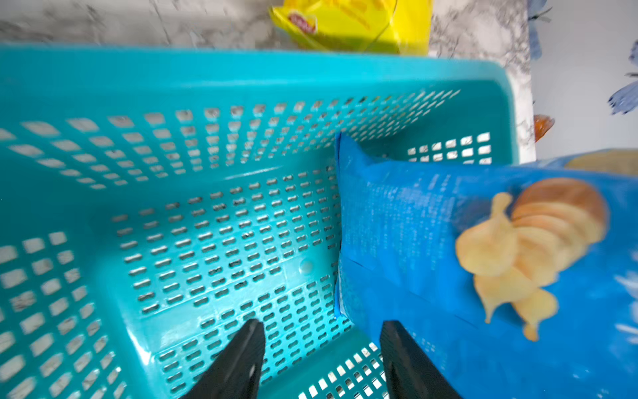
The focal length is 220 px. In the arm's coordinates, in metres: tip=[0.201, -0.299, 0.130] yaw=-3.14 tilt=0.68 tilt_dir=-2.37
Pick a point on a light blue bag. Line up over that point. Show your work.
Light blue bag: at (410, 205)
Spot straight below the gripper: (256, 264)
Gap right in the picture ≈ 0.061 m
Gap up in the picture ≈ 0.049 m
Picture right, in the arm's axes = (cos(yaw), sin(yaw)) = (cos(-3.14), sin(-3.14)) = (-1.000, -0.002)
Picture up, in the arm's axes = (-sin(yaw), cos(yaw)) = (0.002, -1.000)
Move = gap right * picture right + gap up * picture up = 0.061 * (-1.000, -0.002) + 0.049 * (0.002, -1.000) = (-0.061, -0.049) m
Target = tip + move = (0.201, -0.299) + (-0.061, -0.049) = (0.140, -0.348) m
Distance to move = sqrt((-0.061)^2 + (-0.049)^2) = 0.078 m
Lined up before the move (within 0.02 m)? 0.078 >= 0.02, so no
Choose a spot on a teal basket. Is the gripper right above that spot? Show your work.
Teal basket: at (171, 225)
Spot straight below the gripper: (256, 264)
Gap right in the picture ≈ -0.060 m
Gap up in the picture ≈ 0.035 m
Picture right, in the arm's axes = (cos(yaw), sin(yaw)) = (cos(-3.14), sin(-3.14)) = (-1.000, -0.002)
Picture up, in the arm's axes = (-sin(yaw), cos(yaw)) = (0.002, -1.000)
Move = gap right * picture right + gap up * picture up = -0.060 * (-1.000, -0.002) + 0.035 * (0.002, -1.000) = (0.060, -0.035) m
Target = tip + move = (0.201, -0.299) + (0.060, -0.035) = (0.261, -0.334) m
Distance to move = sqrt(0.060^2 + (-0.035)^2) = 0.069 m
Lined up (within 0.02 m)? 0.069 >= 0.02, so no
